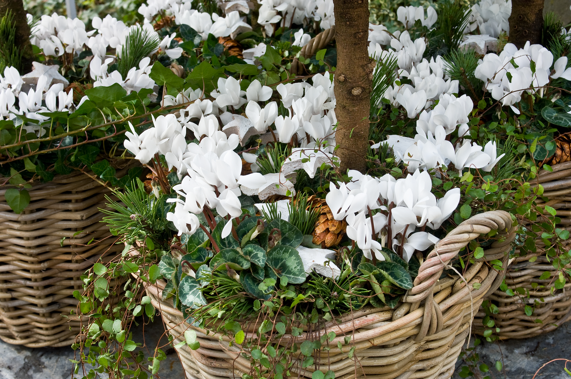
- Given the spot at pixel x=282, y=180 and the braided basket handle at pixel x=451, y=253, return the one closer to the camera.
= braided basket handle at pixel x=451, y=253
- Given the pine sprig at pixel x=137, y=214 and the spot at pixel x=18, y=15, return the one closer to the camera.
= pine sprig at pixel x=137, y=214
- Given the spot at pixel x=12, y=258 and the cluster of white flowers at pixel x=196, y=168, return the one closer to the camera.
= cluster of white flowers at pixel x=196, y=168
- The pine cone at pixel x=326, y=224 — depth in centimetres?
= 78.5
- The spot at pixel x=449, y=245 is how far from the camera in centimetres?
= 68.7
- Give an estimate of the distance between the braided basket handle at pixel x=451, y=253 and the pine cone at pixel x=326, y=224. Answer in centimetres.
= 16.0
